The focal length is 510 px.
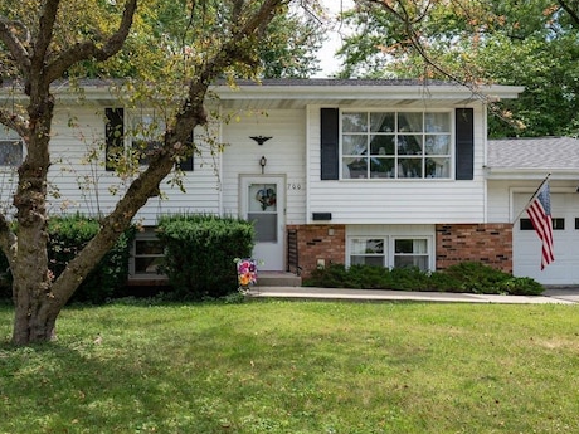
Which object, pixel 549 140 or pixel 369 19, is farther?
pixel 549 140

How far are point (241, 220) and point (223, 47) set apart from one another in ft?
15.8

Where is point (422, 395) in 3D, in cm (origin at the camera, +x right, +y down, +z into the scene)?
(109, 147, 424)

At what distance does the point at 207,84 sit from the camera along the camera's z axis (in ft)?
16.9

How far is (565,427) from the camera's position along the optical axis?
3.74 metres

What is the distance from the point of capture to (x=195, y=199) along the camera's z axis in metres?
10.2

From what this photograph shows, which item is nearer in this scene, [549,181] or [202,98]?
[202,98]

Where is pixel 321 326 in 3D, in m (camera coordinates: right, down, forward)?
(0.41, 1.42, 6.65)

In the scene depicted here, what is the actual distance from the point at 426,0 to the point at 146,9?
3745 mm

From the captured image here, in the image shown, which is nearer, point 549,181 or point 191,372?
point 191,372

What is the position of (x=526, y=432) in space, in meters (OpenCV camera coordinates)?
(1.66, 1.51, 3.65)

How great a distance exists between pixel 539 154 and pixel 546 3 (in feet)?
34.7

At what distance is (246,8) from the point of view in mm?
7196

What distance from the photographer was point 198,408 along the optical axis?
12.9 ft

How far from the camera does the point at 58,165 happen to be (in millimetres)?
9981

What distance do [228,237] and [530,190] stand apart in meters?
6.79

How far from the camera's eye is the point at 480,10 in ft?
21.5

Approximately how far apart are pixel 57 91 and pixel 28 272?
4.29 m

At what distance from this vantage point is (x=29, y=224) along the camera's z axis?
5289 millimetres

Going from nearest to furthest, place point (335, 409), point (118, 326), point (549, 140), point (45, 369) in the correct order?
point (335, 409) < point (45, 369) < point (118, 326) < point (549, 140)

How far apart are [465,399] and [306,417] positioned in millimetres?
1353

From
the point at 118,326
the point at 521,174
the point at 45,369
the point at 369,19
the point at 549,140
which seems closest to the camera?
the point at 45,369

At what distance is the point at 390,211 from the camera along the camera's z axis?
411 inches
